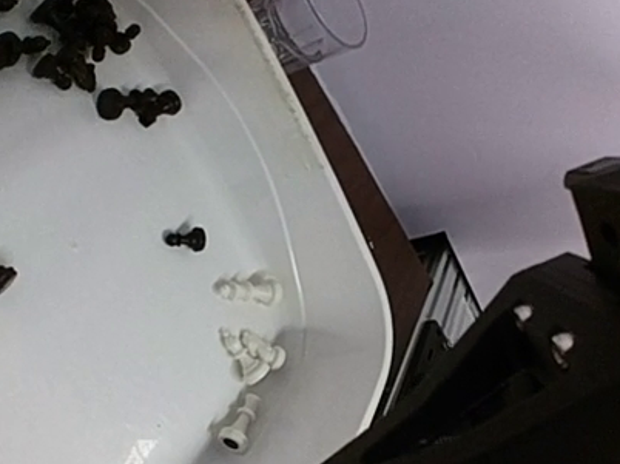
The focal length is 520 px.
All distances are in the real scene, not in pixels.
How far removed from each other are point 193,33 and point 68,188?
0.419 feet

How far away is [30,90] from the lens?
26.2cm

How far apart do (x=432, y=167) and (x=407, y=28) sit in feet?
0.530

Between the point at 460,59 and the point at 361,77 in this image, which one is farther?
the point at 361,77

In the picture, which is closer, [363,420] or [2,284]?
[2,284]

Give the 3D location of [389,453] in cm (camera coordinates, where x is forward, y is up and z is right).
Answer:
(10.5, -4.8, 1.7)

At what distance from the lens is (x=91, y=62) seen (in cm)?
29.4

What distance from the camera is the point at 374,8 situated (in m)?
0.489

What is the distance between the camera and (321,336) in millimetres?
361

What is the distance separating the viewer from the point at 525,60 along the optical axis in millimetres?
460

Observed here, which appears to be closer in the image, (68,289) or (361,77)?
(68,289)

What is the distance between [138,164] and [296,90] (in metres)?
0.206

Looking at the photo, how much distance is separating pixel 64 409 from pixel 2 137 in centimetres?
14.4

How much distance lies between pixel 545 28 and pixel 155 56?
1.139 ft

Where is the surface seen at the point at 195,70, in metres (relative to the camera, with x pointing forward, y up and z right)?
(0.331, 0.108, -0.078)

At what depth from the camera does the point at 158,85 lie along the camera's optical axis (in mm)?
334

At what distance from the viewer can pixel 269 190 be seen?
0.351m

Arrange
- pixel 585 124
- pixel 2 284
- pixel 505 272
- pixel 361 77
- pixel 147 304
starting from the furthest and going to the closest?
pixel 505 272
pixel 361 77
pixel 585 124
pixel 147 304
pixel 2 284

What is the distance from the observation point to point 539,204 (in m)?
0.544

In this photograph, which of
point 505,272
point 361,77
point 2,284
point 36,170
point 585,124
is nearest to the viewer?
point 2,284

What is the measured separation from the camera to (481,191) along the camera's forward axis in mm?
566

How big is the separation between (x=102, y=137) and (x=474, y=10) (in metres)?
0.355

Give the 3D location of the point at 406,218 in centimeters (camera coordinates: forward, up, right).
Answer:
(62.5, 1.7, 11.7)
